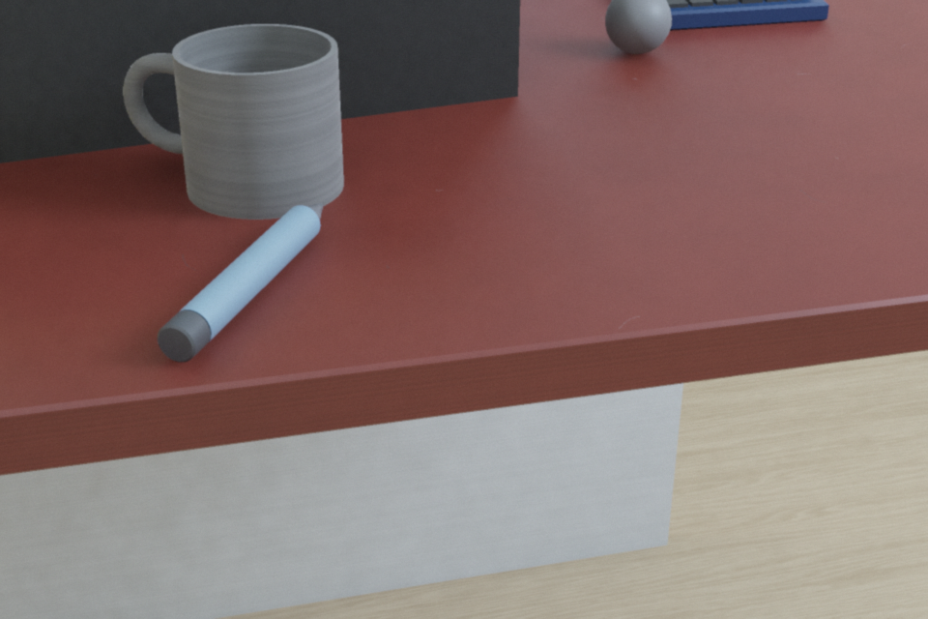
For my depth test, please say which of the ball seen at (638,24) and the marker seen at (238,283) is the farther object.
the ball
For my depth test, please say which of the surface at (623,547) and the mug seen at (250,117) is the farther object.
the surface at (623,547)
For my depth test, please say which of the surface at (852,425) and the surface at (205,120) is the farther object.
the surface at (852,425)
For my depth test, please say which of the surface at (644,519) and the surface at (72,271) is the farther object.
the surface at (644,519)
